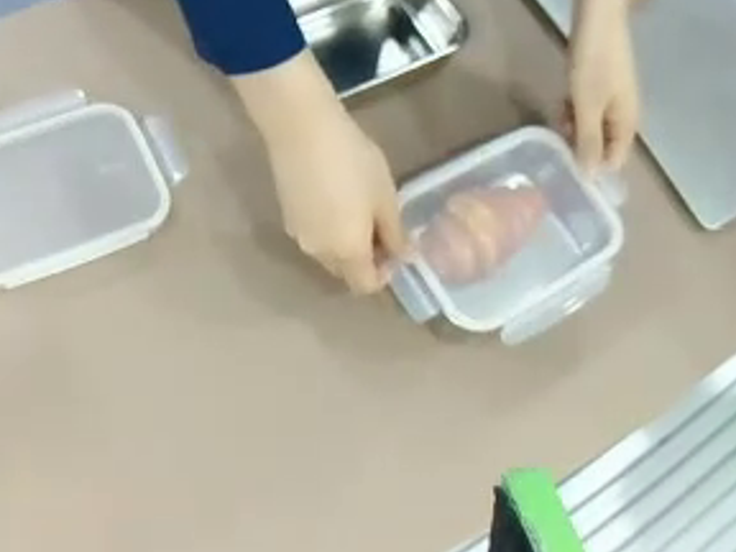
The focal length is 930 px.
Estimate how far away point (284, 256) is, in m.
0.763
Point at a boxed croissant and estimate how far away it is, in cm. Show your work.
Pixel: (517, 238)
Edges: (462, 153), (548, 325)
Size in the image = √((548 - 462)² + (325 - 153)²) = 192 px
Actual size ≈ 16.1 cm
Depth = focal length × actual size / size in the image = 930 × 16.1 / 192 = 78.0 cm
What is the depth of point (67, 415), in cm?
68.9
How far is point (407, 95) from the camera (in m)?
0.843
